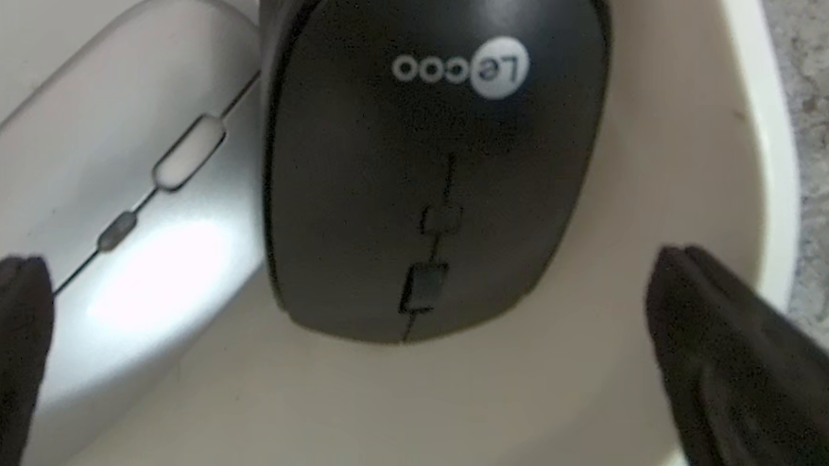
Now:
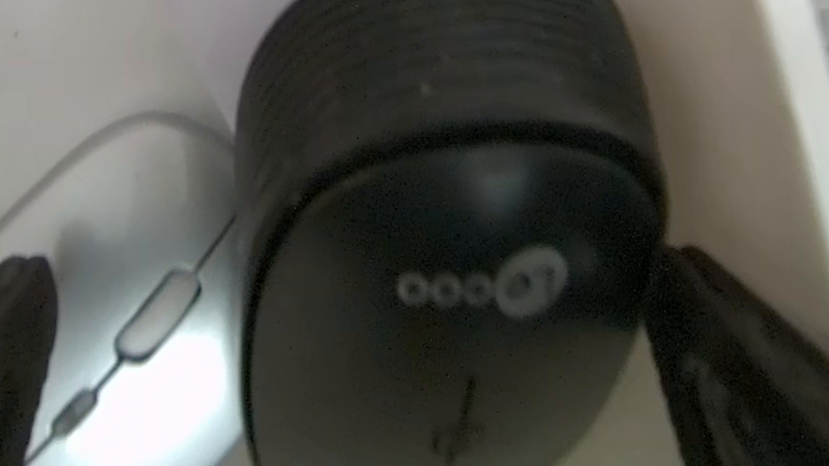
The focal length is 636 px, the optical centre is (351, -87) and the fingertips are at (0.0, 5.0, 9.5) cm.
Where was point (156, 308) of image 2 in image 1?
[187, 146]
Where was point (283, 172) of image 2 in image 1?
out of view
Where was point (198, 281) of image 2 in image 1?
[223, 126]
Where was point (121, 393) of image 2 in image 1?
[156, 219]
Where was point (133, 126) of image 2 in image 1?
out of view
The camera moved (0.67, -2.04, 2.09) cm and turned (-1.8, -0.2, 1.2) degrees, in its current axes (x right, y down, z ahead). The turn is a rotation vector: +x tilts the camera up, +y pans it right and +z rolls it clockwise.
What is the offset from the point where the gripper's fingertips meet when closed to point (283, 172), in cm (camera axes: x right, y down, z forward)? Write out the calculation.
Match in image 1: out of view, so can't triangulate
Depth by eye ≈ 7.3 cm
Right of the camera ≈ -0.8 cm
Down from the camera ≈ 2.8 cm
From the fingertips = (right, down, depth) - fingertips = (-0.8, 2.8, 7.3) - (0.0, 5.0, 9.5) = (-0.8, -2.2, -2.2) cm
If I closed now, would that point be between the fingertips? no
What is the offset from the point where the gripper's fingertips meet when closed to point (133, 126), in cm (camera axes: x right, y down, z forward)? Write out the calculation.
Match in image 1: out of view, so can't triangulate
Depth by eye ≈ 12.1 cm
Right of the camera ≈ -4.1 cm
Down from the camera ≈ 3.8 cm
From the fingertips = (right, down, depth) - fingertips = (-4.1, 3.8, 12.1) - (0.0, 5.0, 9.5) = (-4.1, -1.2, 2.6) cm
If I closed now, would that point be between the fingertips? no
